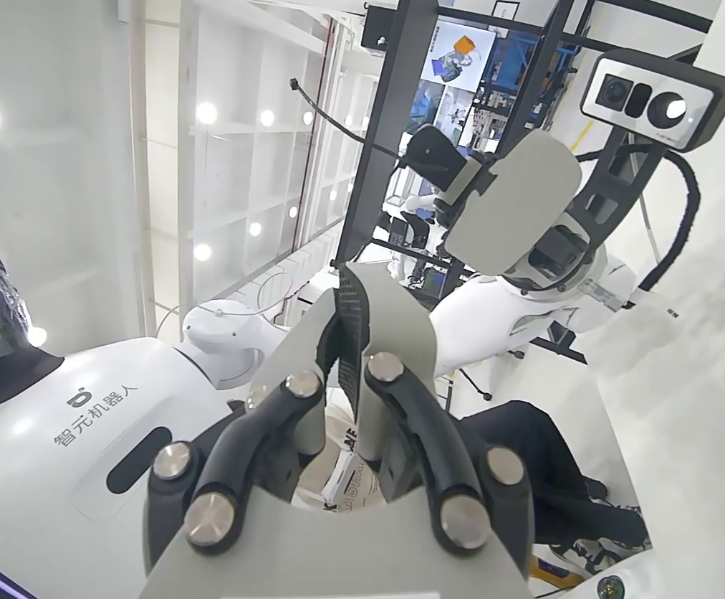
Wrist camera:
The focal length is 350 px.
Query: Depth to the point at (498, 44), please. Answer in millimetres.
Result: About 3126 mm.
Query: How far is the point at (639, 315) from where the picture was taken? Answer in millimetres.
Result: 346 mm, roughly.
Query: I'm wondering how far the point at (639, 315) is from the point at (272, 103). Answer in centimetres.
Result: About 434.9 cm, straight-line.
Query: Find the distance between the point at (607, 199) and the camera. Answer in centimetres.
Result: Around 22.5 cm.
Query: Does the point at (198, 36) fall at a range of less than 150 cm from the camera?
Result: no
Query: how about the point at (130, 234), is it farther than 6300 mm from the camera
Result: no
